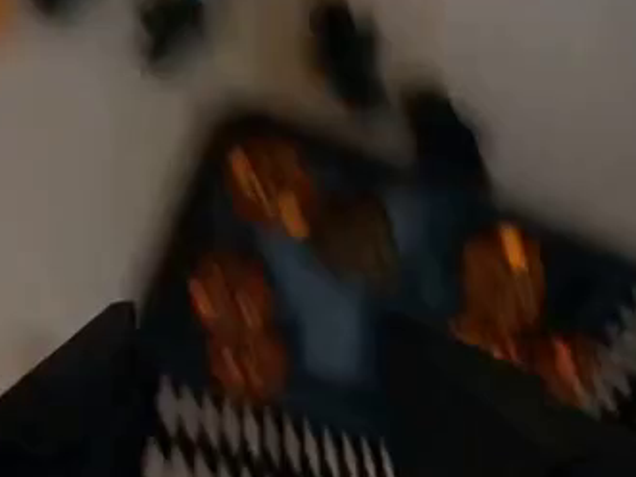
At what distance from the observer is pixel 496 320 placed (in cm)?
19.2

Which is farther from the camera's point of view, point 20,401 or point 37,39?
point 37,39

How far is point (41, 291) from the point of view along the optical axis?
0.182 meters

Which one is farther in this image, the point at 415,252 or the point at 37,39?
the point at 415,252

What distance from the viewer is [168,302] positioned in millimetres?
183

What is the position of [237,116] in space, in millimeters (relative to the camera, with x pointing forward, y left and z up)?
(170, 22, 33)

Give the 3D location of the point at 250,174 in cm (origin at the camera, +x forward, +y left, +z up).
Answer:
(17.1, 1.9, 1.8)

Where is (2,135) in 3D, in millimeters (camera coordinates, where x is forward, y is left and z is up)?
(163, 87, 29)

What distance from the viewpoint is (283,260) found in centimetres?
18.5

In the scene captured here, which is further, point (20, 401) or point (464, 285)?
point (464, 285)

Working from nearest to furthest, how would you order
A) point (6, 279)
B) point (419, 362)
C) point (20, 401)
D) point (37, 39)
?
point (20, 401)
point (419, 362)
point (37, 39)
point (6, 279)

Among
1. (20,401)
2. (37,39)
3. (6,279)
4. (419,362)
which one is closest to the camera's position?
(20,401)

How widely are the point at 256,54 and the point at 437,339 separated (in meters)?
0.098

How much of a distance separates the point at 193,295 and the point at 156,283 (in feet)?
0.039

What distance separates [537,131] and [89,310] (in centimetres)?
14.2

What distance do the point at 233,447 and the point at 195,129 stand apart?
0.301ft

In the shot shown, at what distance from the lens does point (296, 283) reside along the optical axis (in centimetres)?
18.8

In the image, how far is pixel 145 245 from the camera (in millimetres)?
181

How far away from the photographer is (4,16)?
5.92 inches

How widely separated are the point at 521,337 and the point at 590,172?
5.2 cm

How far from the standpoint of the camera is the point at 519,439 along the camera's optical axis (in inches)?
2.79

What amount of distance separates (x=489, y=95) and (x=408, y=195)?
0.035m

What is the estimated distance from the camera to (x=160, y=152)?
0.171 meters
